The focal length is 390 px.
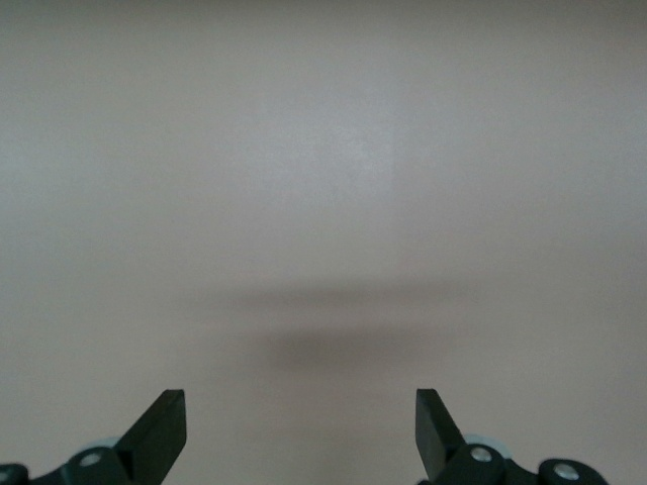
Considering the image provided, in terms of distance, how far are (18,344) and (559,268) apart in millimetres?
811

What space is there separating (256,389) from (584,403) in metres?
0.488

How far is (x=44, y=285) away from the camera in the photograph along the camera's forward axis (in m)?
0.581

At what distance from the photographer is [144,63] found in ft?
1.783

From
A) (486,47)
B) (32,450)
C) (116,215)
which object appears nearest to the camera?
(486,47)

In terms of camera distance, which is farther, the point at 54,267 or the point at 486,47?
the point at 54,267

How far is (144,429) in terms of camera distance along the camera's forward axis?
0.391 feet

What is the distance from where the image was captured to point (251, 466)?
1.968 ft

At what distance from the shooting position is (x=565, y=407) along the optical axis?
1.887 ft

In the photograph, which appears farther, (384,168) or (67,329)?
(67,329)

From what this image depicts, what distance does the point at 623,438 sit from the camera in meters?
0.577

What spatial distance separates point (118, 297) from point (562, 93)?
27.35 inches

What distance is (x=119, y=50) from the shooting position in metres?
0.543

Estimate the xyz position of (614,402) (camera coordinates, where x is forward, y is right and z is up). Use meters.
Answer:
(0.572, 0.423, -0.230)

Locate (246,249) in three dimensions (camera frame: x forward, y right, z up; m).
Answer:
(0.566, -0.116, -0.003)

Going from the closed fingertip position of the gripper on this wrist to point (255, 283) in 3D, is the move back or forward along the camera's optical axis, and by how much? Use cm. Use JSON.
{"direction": "forward", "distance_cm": 40.6}

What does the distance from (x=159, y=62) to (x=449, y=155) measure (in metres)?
0.425

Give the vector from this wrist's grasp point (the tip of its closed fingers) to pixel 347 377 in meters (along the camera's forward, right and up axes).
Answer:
(0.416, 0.041, -0.131)

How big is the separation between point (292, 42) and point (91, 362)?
1.820 feet

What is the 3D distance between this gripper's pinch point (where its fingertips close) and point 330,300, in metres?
0.406

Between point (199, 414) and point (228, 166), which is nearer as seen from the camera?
point (228, 166)

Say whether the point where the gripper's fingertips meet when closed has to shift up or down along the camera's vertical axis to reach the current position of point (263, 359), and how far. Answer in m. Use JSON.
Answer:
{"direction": "down", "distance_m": 0.105}

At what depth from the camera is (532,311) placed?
56.2cm

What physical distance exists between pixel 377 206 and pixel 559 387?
0.379m

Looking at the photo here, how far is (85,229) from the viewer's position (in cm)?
57.0

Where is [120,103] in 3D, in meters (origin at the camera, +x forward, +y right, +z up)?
(0.550, -0.291, 0.203)

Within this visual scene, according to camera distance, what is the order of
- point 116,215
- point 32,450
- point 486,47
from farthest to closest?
1. point 32,450
2. point 116,215
3. point 486,47
